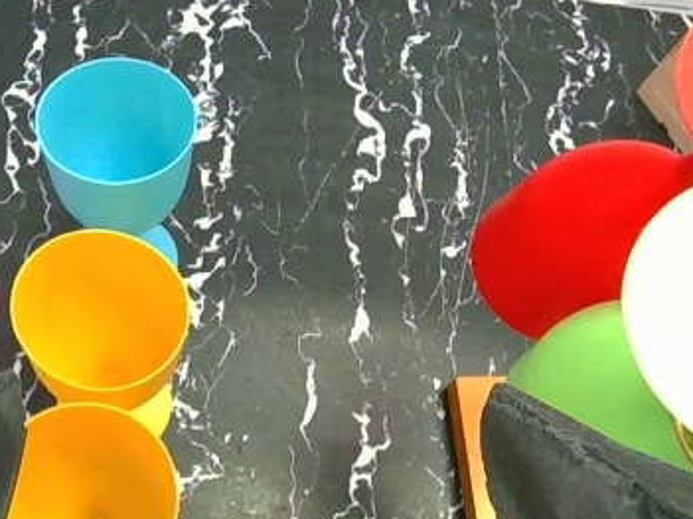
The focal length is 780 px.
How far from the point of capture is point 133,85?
0.429m

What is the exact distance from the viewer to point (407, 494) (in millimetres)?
514

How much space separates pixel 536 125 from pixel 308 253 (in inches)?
9.52

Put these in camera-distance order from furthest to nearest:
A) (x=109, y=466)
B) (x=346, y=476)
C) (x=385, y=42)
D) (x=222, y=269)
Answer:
(x=385, y=42) > (x=222, y=269) > (x=346, y=476) > (x=109, y=466)

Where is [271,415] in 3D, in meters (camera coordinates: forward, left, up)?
(0.516, 0.051, -0.105)

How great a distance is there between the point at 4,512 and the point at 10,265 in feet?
1.401

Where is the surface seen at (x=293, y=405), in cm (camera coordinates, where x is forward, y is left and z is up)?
(52.3, 3.7, -10.0)

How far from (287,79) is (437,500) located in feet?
1.156

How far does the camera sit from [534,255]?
344 millimetres

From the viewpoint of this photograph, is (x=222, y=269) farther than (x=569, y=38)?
No

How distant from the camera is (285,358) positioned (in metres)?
0.537

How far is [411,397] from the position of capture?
1.790ft

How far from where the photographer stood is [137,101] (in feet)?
1.433

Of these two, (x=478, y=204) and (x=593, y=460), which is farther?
(x=478, y=204)

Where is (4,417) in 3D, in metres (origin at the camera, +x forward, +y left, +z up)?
(0.130, 0.061, -0.028)

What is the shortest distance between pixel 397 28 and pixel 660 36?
0.843ft

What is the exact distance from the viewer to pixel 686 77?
0.246 metres

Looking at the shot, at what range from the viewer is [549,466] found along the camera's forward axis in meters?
0.115

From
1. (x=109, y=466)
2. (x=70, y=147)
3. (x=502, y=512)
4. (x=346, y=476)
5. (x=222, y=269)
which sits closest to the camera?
(x=502, y=512)

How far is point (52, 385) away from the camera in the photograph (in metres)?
0.350

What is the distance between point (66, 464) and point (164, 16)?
417 millimetres

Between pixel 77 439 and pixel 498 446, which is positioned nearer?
pixel 498 446

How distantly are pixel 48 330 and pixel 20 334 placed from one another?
5.8cm
